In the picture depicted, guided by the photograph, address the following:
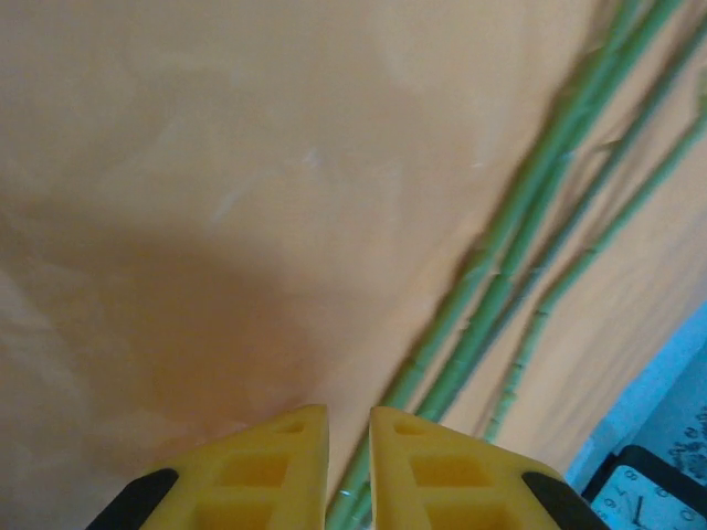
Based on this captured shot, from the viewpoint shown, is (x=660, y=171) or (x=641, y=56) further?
(x=660, y=171)

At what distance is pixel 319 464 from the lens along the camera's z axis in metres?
0.07

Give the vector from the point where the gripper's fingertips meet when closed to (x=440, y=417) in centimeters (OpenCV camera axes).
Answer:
(3.1, 1.6, 5.1)

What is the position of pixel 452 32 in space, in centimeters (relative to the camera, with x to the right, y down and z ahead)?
(1.8, -4.1, 7.5)

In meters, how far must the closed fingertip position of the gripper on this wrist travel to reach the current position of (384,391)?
0.03

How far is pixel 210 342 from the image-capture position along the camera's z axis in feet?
0.24

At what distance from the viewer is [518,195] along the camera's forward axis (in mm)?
110

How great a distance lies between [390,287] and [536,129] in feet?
0.17

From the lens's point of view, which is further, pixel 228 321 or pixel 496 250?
pixel 496 250

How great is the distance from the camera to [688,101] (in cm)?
14.4

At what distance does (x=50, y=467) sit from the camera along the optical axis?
68mm

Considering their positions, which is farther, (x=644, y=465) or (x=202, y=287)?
(x=644, y=465)

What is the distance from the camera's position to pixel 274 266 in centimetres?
7.6

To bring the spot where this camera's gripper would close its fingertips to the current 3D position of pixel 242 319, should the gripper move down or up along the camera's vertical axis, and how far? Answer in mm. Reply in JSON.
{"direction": "up", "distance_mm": 25}

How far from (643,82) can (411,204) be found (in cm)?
8.6

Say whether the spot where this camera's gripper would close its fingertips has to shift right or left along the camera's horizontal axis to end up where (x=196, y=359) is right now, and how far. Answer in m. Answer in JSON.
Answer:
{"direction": "left", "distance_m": 0.027}

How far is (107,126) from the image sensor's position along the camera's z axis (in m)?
0.05

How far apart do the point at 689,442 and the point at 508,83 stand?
26.71 inches

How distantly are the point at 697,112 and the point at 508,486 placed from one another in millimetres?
163

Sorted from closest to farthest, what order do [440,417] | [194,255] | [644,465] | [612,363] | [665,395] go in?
1. [194,255]
2. [440,417]
3. [612,363]
4. [644,465]
5. [665,395]

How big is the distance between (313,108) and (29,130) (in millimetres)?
36

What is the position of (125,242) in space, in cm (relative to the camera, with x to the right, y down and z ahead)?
(-3.0, -0.4, 5.9)

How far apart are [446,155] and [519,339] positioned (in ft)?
0.31

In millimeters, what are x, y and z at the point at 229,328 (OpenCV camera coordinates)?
(-20, 10, 76)

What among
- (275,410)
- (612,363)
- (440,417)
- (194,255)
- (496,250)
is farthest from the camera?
(612,363)

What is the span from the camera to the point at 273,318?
0.266 ft

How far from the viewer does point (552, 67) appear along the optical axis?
0.10 metres
